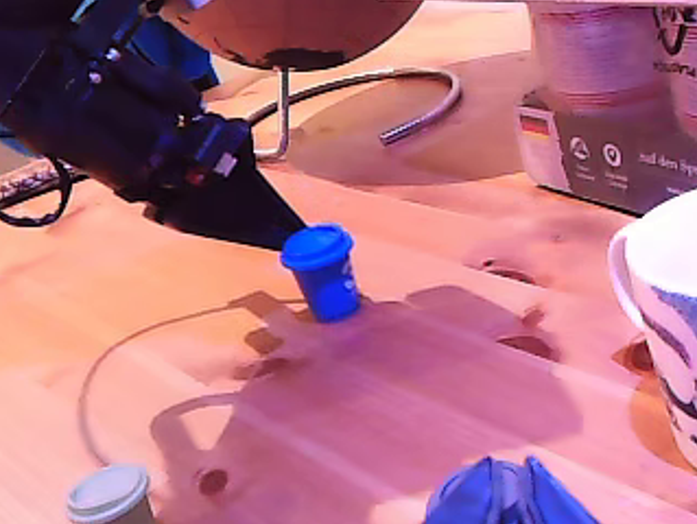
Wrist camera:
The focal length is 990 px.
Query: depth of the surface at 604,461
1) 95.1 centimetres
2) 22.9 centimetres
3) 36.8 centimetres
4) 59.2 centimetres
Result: 3)
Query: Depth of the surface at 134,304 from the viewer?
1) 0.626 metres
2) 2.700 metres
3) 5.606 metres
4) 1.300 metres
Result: 1)
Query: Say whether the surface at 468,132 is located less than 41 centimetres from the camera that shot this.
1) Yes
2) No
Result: 2)
